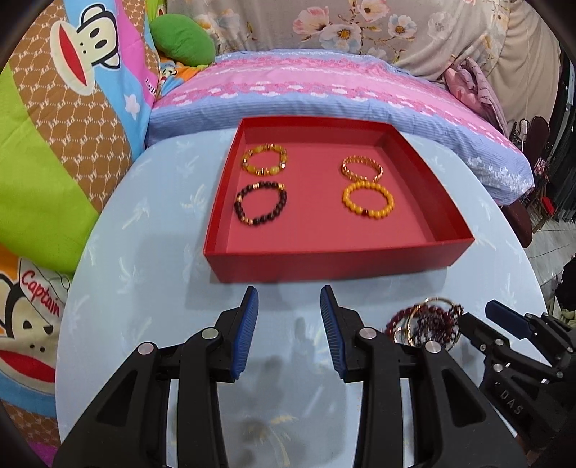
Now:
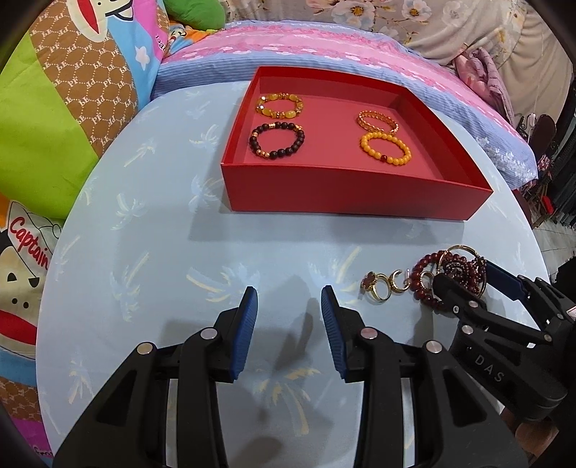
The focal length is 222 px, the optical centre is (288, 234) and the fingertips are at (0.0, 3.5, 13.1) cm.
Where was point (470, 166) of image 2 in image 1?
[454, 213]
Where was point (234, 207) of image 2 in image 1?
[222, 280]
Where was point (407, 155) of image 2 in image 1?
[390, 204]
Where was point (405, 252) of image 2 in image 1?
[380, 310]
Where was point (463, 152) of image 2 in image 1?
[448, 198]
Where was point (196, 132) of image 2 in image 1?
[186, 194]
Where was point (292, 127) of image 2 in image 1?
[275, 186]
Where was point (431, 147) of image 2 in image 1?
[416, 189]
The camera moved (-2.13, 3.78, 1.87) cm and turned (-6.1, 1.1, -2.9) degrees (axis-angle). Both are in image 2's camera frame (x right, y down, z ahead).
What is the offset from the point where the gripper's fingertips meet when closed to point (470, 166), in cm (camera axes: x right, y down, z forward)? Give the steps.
Same point in image 1: (454, 213)
Lens distortion: too large to triangulate
Depth ≈ 16.8 cm
Right of the camera ≈ 19.4 cm
Down from the camera ≈ -7.2 cm
Offset = (right, down, depth) − fingertips = (19.4, -7.2, 16.8) − (0.0, 3.5, 13.1) = (19.4, -10.7, 3.7) cm
Between the fingers? no
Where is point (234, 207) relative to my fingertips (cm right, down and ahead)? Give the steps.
Same point in image 1: (222, 280)
Lens distortion: small
Corrected for the turn = (222, 280) rotated by (6.1, -1.1, 2.9) degrees = (217, 253)
Parallax in y = 253 − 207 = 46 px
Pixels from centre = 253 − 234 = 19 px
Depth = (focal length × move down − pixels from centre × move ahead) ÷ parallax = (222 × 3.78 − 19 × 1.87) ÷ 46 = (839.16 − 35.53) ÷ 46 = 803.63 ÷ 46 = 17.5 cm
Right of the camera = (x − centre x) × depth ÷ focal length = (234 − 288) × 17.5 ÷ 222 = -4.3 cm
Down from the camera = (y − centre y) × depth ÷ focal length = (207 − 234) × 17.5 ÷ 222 = -2.1 cm
Offset = (right, down, depth) − fingertips = (-4.3, -2.1, 17.5) − (0.0, 3.5, 13.1) = (-4.3, -5.6, 4.4) cm
Between the fingers? no
